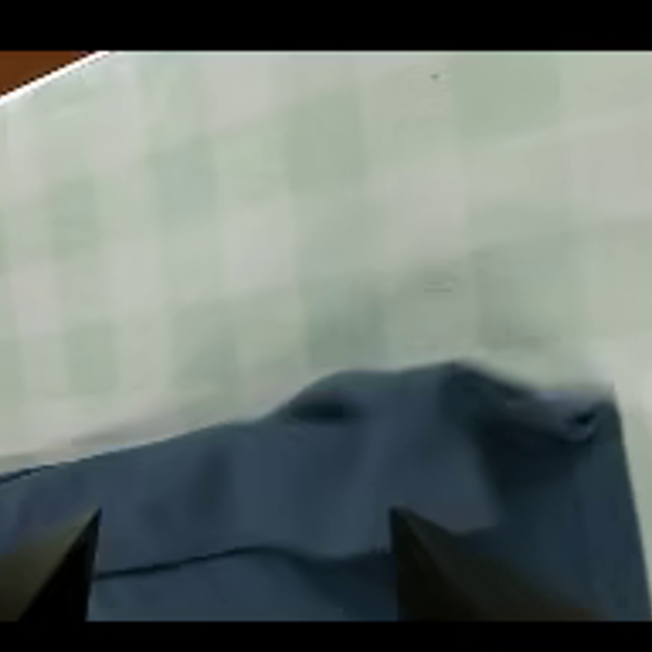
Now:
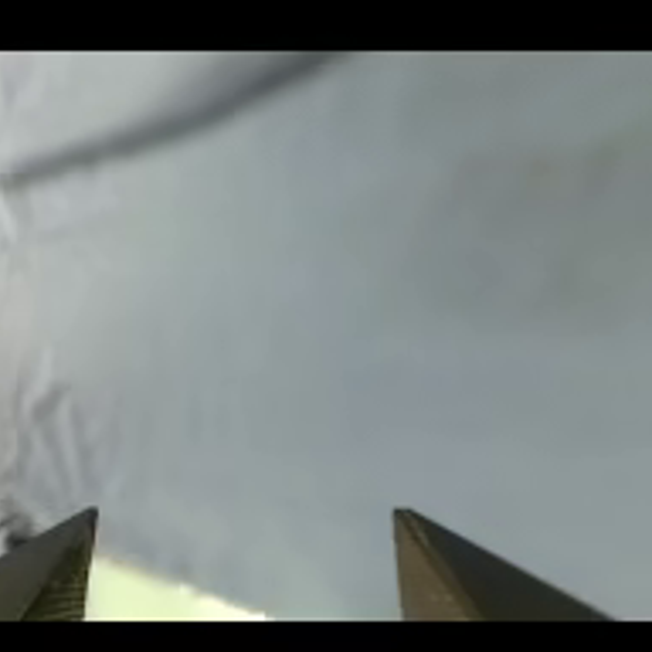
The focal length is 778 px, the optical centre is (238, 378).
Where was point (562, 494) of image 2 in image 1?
out of view
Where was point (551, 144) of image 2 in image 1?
out of view
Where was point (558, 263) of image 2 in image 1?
out of view
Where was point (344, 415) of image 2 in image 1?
out of view
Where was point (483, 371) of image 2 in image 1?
out of view
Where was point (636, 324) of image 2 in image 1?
out of view
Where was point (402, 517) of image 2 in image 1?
on the gripper
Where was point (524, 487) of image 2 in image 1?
out of view
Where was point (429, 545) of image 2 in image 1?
on the gripper
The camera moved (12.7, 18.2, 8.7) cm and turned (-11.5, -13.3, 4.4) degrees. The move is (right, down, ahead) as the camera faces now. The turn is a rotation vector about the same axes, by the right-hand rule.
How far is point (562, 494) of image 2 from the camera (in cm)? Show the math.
Match in image 1: out of view, so can't triangulate
Depth by eye ≈ 23.1 cm
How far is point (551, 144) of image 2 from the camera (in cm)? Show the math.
Match in image 1: out of view, so can't triangulate
Depth by eye ≈ 20.4 cm
